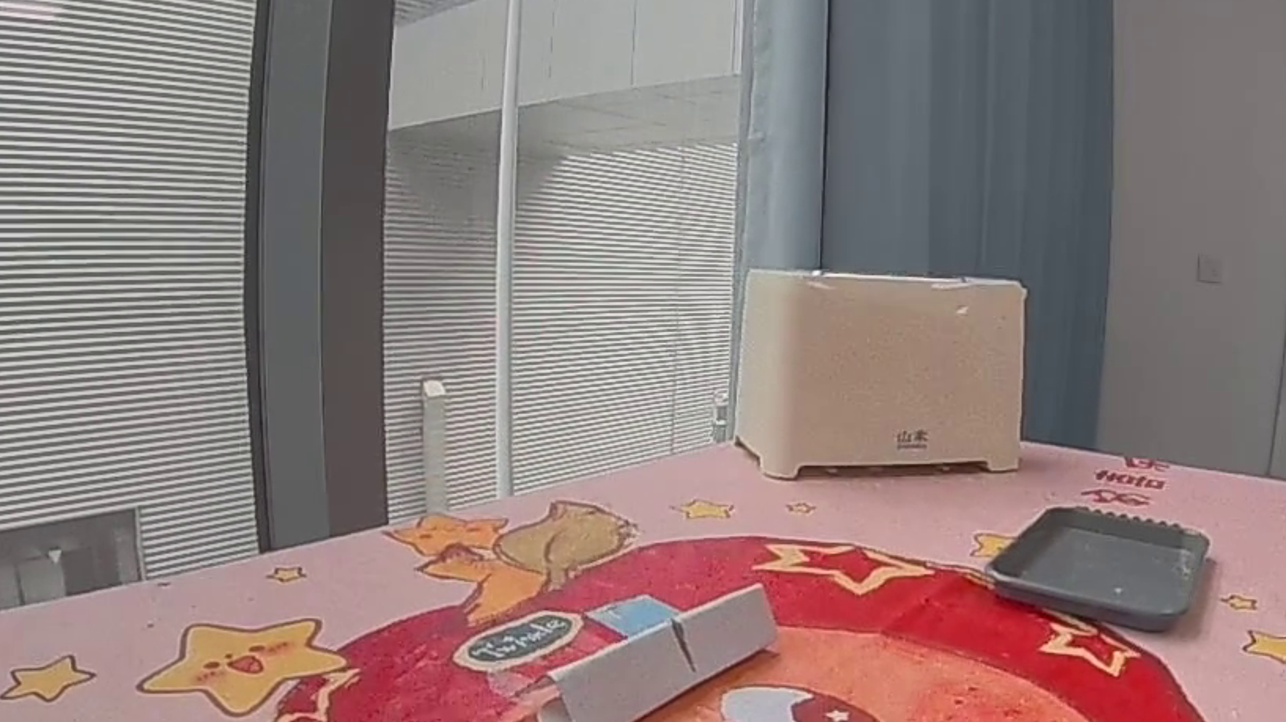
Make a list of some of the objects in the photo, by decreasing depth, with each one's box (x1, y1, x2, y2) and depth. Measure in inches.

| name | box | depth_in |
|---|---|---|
| small white box | [737, 269, 1025, 478] | 25.0 |
| black plastic tray | [987, 507, 1209, 631] | 17.7 |

